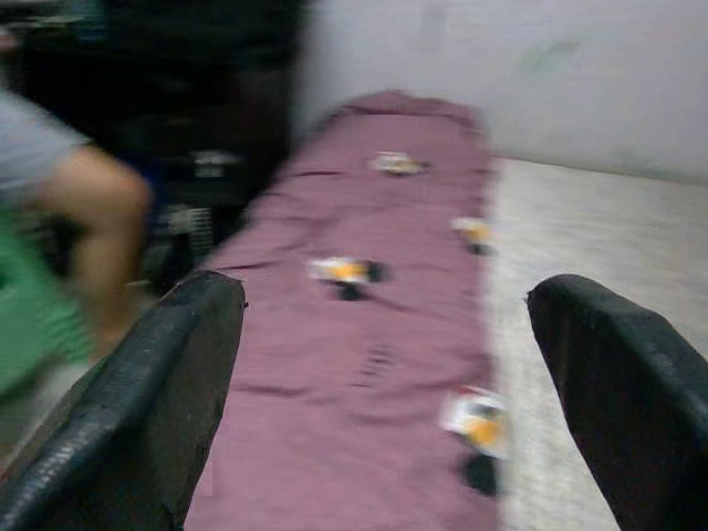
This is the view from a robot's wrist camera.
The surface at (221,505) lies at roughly 42.1cm from the camera.
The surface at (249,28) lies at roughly 95.0cm from the camera.
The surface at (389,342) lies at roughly 62.1cm from the camera.
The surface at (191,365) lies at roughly 7.0cm from the camera.
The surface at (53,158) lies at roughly 83.0cm from the camera.
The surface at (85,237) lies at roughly 90.6cm from the camera.
